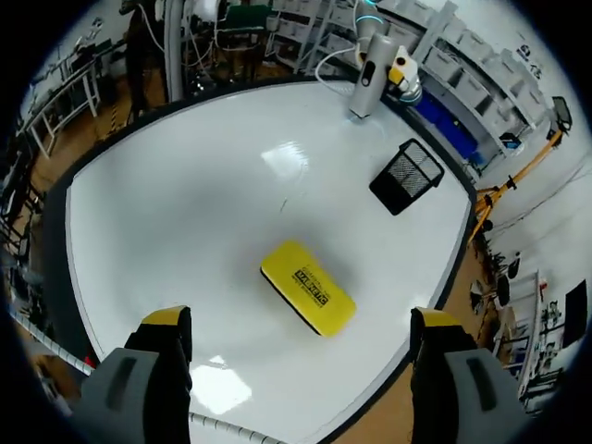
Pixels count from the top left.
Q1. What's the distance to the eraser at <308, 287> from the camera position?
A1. Approx. 0.195 m

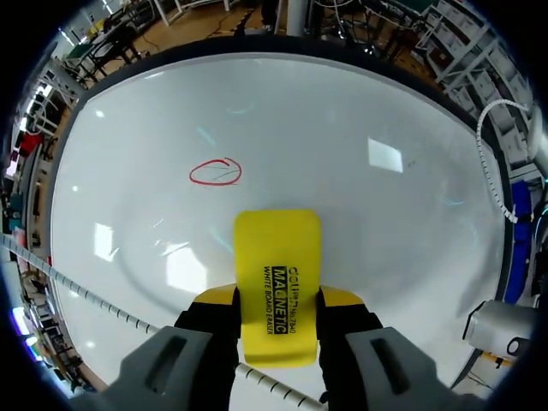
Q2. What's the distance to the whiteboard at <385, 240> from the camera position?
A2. Approx. 0.124 m

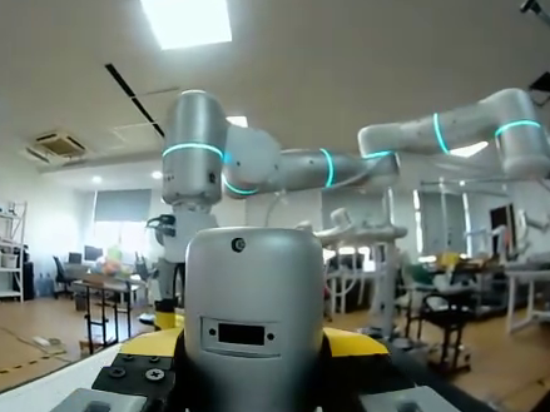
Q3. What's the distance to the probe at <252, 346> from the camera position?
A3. Approx. 0.070 m

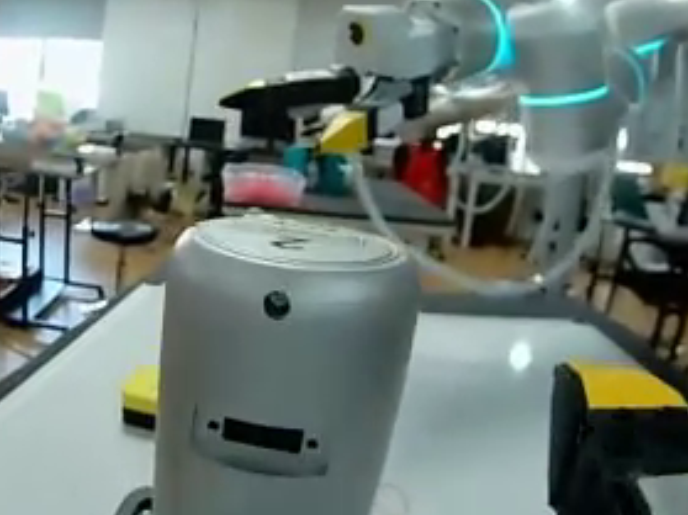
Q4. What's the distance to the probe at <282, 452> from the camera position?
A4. Approx. 0.083 m

